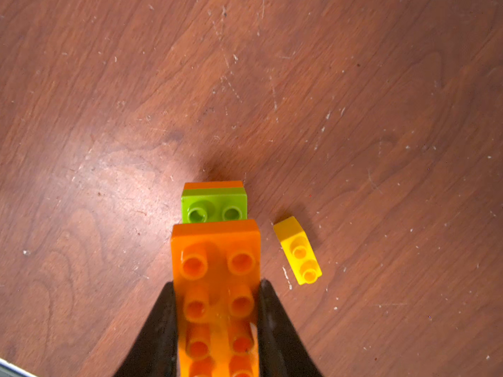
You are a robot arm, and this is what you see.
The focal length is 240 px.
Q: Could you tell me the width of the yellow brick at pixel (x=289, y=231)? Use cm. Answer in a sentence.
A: The breadth of the yellow brick at pixel (x=289, y=231) is about 1.5 cm.
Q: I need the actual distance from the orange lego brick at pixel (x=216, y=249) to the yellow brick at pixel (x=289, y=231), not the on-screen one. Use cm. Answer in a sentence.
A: Measured point to point, the orange lego brick at pixel (x=216, y=249) and the yellow brick at pixel (x=289, y=231) are 7.5 cm apart.
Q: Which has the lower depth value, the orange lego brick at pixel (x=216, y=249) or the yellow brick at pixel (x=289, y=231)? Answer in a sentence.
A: When the orange lego brick at pixel (x=216, y=249) and the yellow brick at pixel (x=289, y=231) are compared by distance to the camera, the closer is the orange lego brick.
